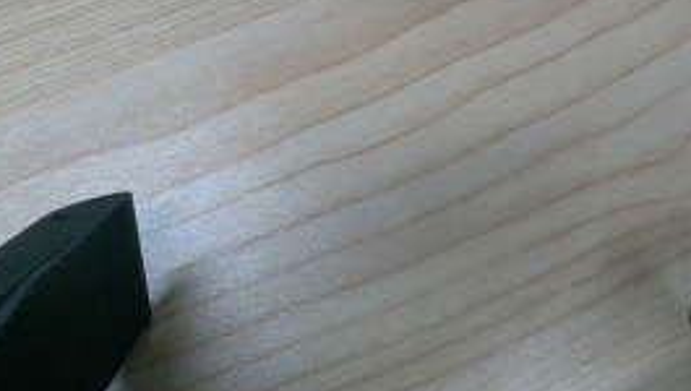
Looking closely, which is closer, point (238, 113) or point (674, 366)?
point (674, 366)

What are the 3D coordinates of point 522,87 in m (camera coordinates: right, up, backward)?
(0.048, 0.029, -0.153)

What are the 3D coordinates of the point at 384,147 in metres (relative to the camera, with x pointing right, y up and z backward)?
(0.010, 0.012, -0.146)

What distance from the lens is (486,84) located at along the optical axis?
0.154m

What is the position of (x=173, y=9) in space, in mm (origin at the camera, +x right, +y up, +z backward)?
(-50, 54, -168)

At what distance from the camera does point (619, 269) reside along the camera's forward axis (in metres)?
0.129

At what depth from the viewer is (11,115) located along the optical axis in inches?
6.01

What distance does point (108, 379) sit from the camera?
0.279 feet

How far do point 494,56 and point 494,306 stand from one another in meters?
0.072

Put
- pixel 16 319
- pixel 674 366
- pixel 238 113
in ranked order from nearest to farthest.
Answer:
pixel 16 319, pixel 674 366, pixel 238 113

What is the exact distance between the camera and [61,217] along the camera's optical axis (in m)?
0.090

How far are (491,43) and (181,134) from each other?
0.089 m

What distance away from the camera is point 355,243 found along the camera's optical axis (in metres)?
0.134

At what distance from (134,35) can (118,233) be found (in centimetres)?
9.4

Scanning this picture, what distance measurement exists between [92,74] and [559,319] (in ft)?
0.446

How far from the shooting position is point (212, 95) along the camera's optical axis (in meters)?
0.154

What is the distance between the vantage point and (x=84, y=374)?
0.261 ft

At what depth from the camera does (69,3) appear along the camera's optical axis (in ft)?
0.557

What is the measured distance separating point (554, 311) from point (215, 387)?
7.6cm

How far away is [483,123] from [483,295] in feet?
0.154

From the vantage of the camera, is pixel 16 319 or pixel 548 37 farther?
pixel 548 37

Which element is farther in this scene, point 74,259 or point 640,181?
point 640,181

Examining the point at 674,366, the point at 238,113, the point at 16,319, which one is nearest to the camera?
the point at 16,319
